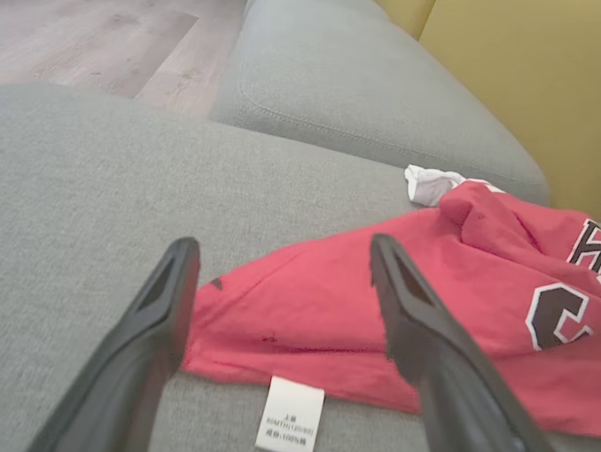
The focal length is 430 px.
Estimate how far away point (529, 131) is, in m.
0.849
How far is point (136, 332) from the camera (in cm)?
7.6
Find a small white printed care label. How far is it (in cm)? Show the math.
Pixel: (292, 416)
Edge pixels: (264, 411), (318, 425)
Size in the image = sqrt((318 - 264)^2 + (425 - 411)^2) = 56 px
True size: about 2.5 cm
Distance from the camera = focal length * true size / size in the image = 430 * 2.5 / 56 = 19.2 cm
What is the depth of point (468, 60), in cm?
116.7
